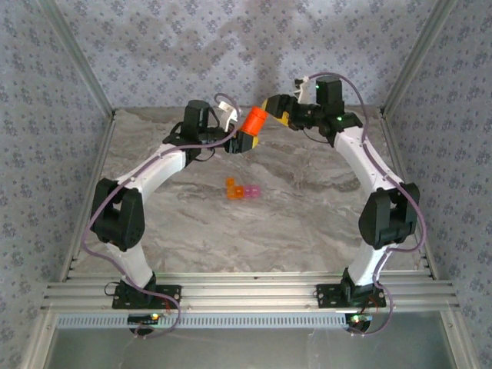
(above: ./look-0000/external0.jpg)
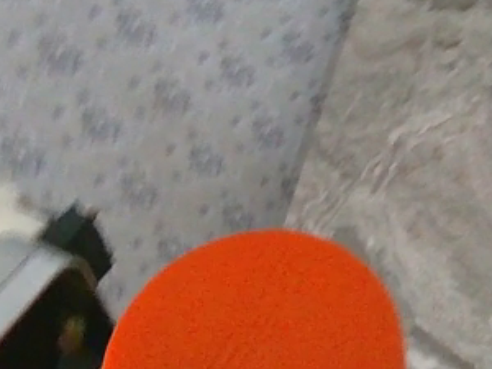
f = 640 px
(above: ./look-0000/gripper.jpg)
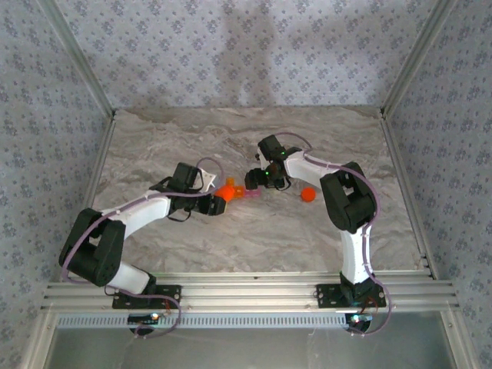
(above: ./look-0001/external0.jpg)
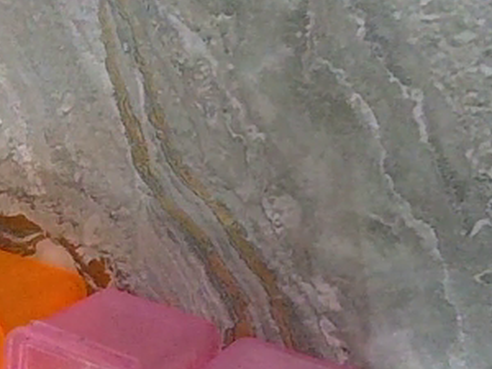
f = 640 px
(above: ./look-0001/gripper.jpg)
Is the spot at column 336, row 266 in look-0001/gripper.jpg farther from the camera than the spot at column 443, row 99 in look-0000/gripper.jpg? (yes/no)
no

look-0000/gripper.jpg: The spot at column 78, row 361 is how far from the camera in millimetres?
177 millimetres

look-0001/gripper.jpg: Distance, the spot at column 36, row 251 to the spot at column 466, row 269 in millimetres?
84 millimetres

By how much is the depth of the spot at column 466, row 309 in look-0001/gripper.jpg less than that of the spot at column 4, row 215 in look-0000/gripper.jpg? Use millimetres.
91 millimetres

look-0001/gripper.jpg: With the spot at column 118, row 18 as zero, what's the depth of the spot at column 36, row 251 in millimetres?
20 millimetres

